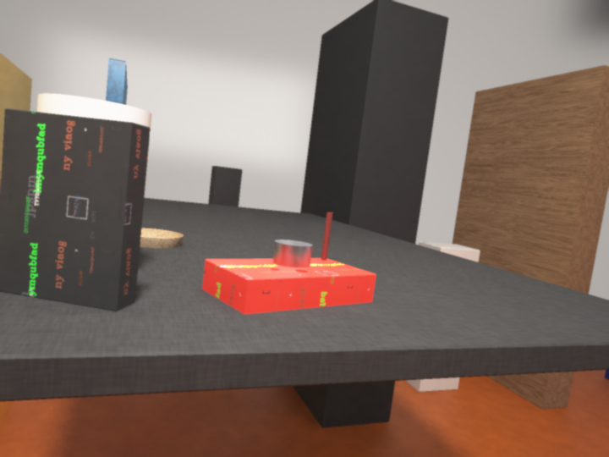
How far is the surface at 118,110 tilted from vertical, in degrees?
0 deg
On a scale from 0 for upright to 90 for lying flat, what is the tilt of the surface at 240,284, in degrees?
0 deg
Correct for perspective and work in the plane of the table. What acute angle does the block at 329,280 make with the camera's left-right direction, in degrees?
38 deg
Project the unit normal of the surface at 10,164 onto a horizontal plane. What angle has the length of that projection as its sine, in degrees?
90 deg
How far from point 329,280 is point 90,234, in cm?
23 centimeters
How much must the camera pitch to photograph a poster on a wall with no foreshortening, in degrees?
6 deg
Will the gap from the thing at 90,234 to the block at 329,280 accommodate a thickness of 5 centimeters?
yep
